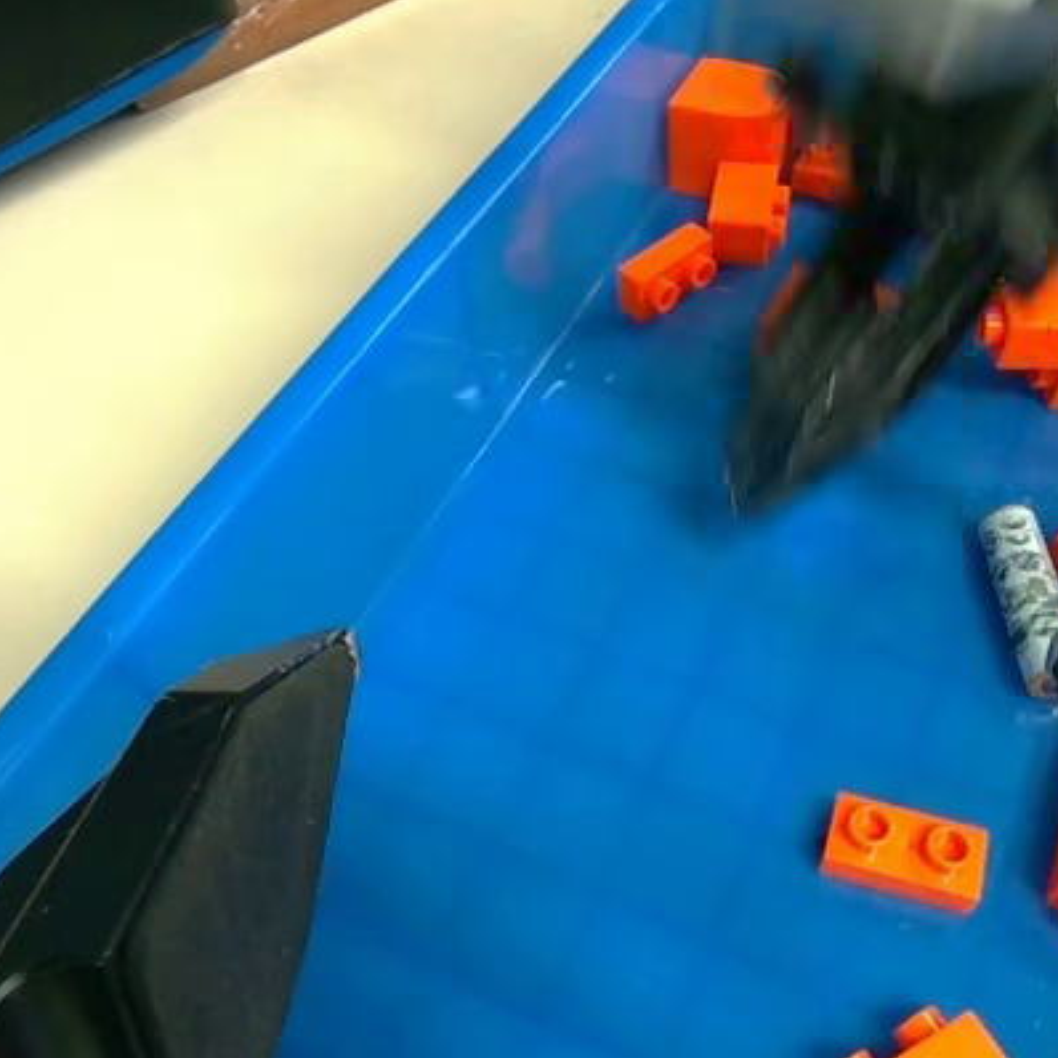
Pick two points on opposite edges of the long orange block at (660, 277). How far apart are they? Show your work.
True span ≈ 3.0 cm
Endpoints: (620, 305), (710, 244)
Span in pixels = √((710 - 620)² + (305 - 244)²) = 109 px
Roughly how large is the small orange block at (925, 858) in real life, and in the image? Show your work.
True span ≈ 2.9 cm
Endpoints: (827, 832), (984, 874)
Span in pixels = √((984 - 827)² + (874 - 832)²) = 163 px
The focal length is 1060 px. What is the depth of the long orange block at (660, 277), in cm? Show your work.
Distance from the camera = focal length × true span / span in pixels = 1060 × 3.0 / 109 = 29.2 cm
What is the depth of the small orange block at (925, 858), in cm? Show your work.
Distance from the camera = focal length × true span / span in pixels = 1060 × 2.9 / 163 = 18.9 cm
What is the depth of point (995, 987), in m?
0.19
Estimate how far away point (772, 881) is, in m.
0.20
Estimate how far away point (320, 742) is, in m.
0.09
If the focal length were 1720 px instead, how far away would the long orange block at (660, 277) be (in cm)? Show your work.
Distance from the camera = focal length × true span / span in pixels = 1720 × 3.0 / 109 = 47.3 cm
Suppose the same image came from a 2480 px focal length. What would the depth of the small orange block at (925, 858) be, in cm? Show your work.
Distance from the camera = focal length × true span / span in pixels = 2480 × 2.9 / 163 = 44.1 cm
